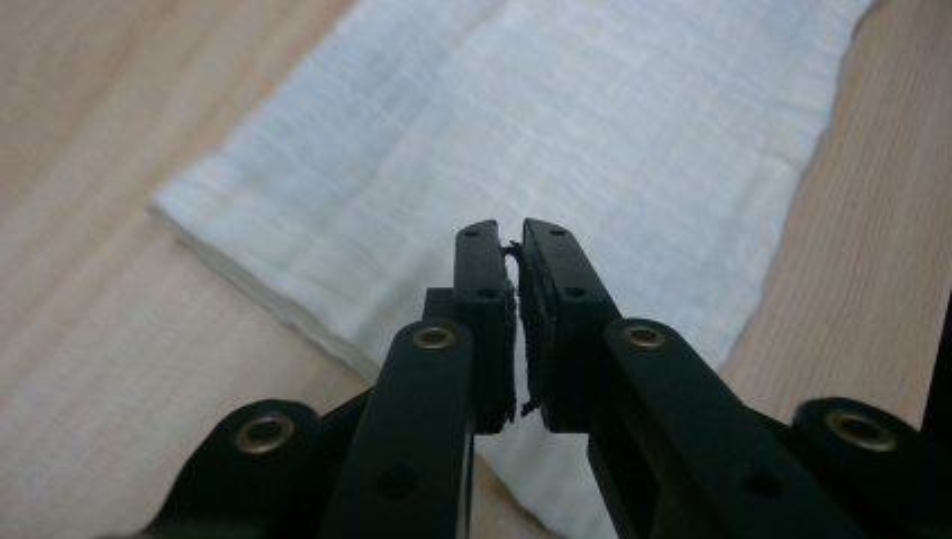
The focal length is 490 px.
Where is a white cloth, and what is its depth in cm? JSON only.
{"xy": [620, 117], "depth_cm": 16.4}
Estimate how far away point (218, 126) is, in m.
0.14
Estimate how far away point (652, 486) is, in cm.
6.5
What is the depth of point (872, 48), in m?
0.20
